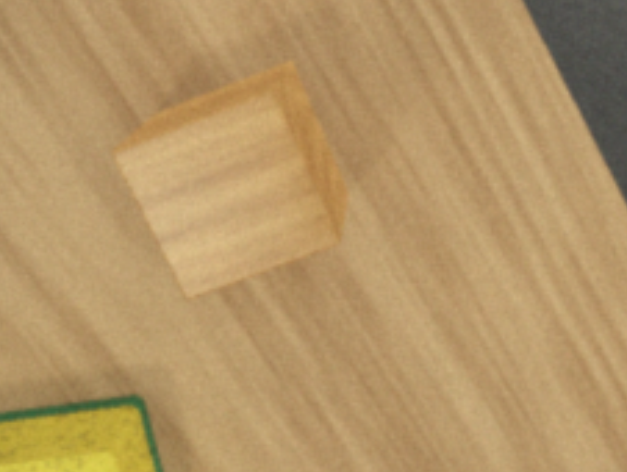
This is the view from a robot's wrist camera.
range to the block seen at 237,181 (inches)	8.7
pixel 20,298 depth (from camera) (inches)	11.3
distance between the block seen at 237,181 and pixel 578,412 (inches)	5.6
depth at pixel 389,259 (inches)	10.6
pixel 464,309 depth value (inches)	10.8
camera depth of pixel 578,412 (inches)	11.2
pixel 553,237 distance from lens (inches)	10.3
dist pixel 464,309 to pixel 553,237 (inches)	1.4
